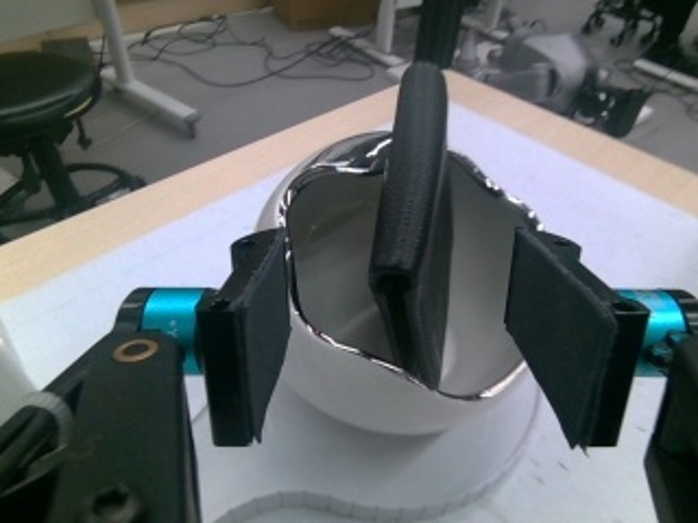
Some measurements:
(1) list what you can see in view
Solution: A white bowl with a wavy silver rim, a flat black object in it, black gripper jaws, a table with a white covering, a black stool, and cables on the floor.
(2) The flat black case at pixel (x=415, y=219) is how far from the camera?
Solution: 0.139 m
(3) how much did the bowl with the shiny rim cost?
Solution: can't tell from the photo
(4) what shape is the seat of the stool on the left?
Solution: round
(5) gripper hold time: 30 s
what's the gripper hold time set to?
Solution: 30 s
